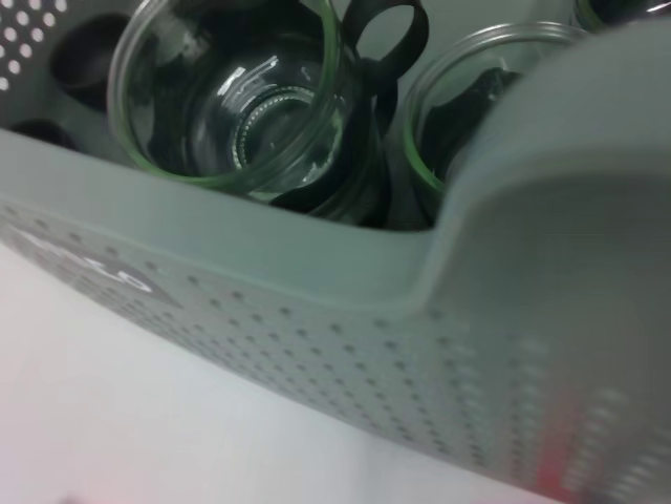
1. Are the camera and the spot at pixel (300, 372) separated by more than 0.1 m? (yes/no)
yes
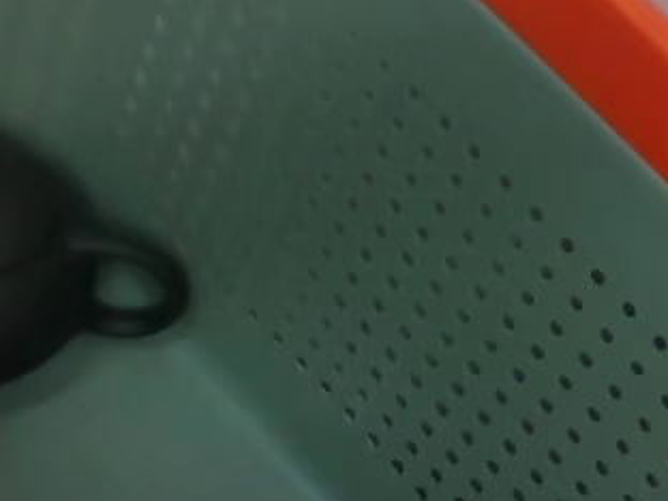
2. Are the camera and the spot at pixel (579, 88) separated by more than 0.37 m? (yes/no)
no
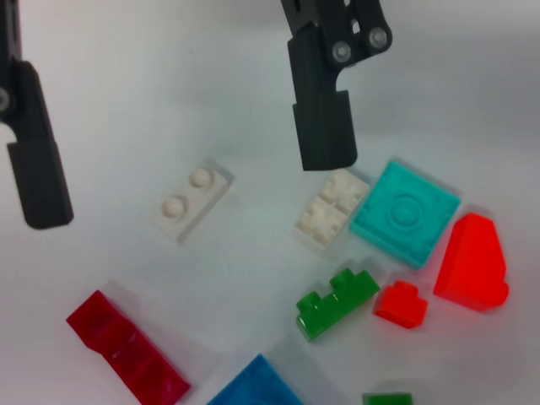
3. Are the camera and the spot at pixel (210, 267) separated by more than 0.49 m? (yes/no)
no
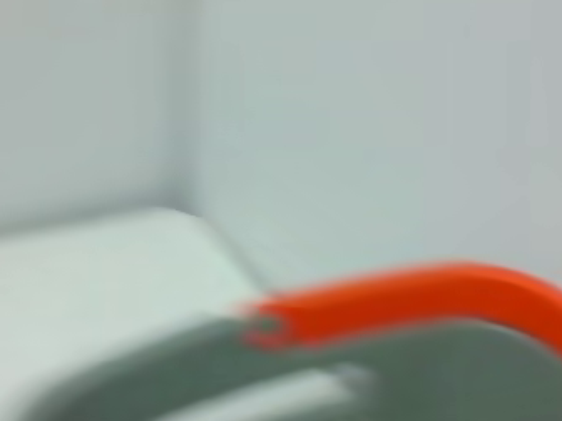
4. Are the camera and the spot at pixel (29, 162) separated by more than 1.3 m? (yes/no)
no
